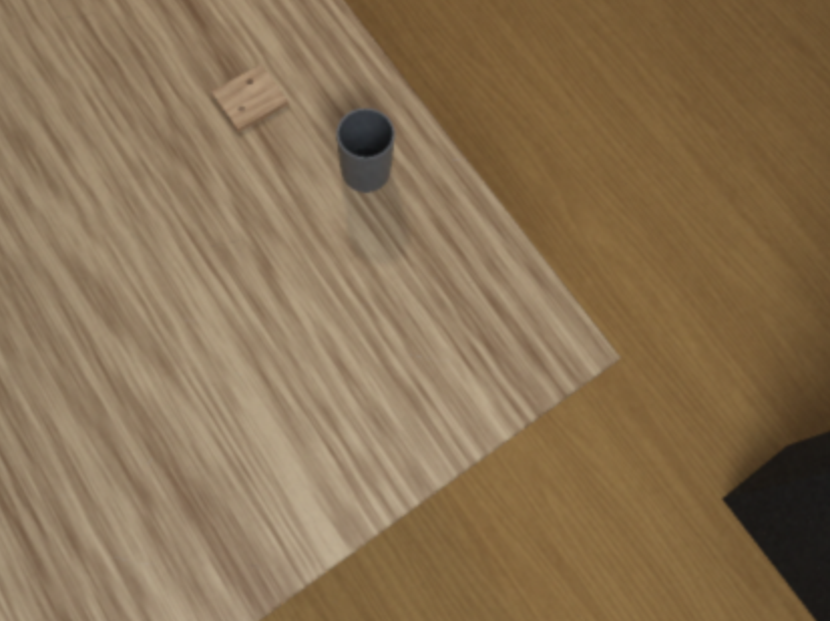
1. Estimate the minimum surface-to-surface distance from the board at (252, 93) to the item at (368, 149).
9cm
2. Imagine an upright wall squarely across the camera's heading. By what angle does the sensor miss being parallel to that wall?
73°
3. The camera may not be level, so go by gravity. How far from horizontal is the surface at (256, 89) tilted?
2°
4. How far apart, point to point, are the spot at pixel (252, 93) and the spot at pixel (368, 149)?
14cm
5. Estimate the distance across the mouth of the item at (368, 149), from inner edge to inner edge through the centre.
5cm
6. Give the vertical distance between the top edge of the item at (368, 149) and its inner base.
8cm
